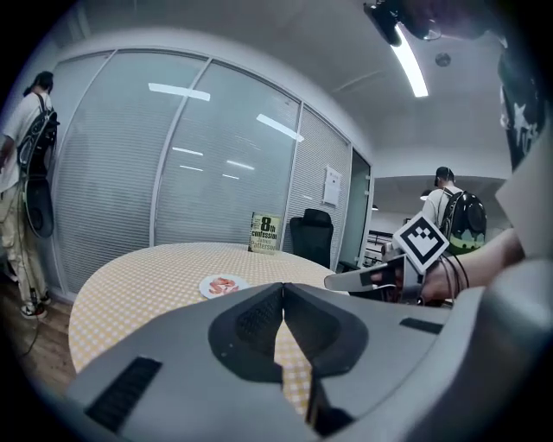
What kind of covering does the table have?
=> The table has a yellow and white checked covering.
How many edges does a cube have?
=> A cube has twelve edges.
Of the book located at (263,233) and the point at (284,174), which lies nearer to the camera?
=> It looks like the book located at (263,233) is nearer.
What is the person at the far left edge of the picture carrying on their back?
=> The person is carrying a dark backpack.
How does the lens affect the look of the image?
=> Wide fisheye distortion with dark corners
